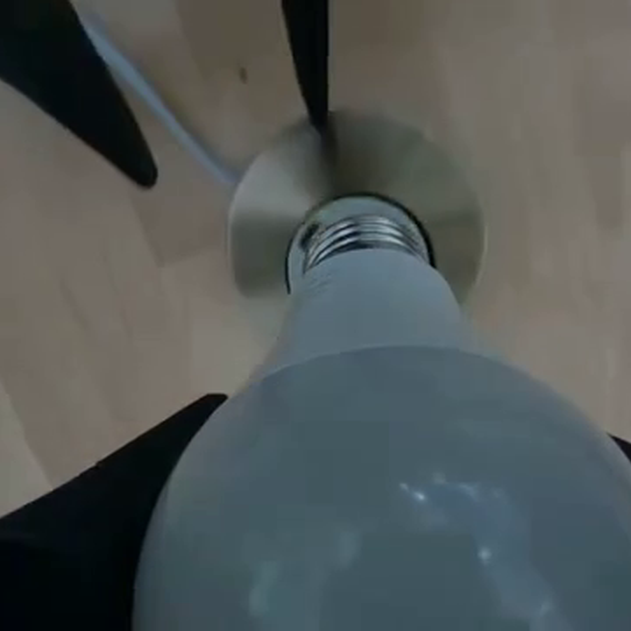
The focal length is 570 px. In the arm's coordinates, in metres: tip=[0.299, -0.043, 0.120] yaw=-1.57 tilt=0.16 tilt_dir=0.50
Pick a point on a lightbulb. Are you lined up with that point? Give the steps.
Lightbulb: pixel (400, 456)
Going straight down, the gripper lands at: (359, 296)
Error right in the picture ≈ 0.003 m
Error up in the picture ≈ 0.016 m, ignoring height (the point only appears below the landing spot because of the viewpoint)
Picture right, in the arm's axes = (cos(yaw), sin(yaw)) = (cos(-1.57), sin(-1.57)) = (0.001, -1.000)
Picture up, in the arm's axes = (-sin(yaw), cos(yaw)) = (1.000, 0.001)
Move = error right × picture right + error up × picture up = 0.003 × (0.001, -1.000) + 0.016 × (1.000, 0.001) = (0.016, -0.003) m
Target = tip + move = (0.299, -0.043) + (0.016, -0.003) = (0.315, -0.046) m
Distance to move = √(0.016² + (-0.003)²) = 0.016 m
Lined up (within 0.02 m)? 0.016 < 0.02, so yes
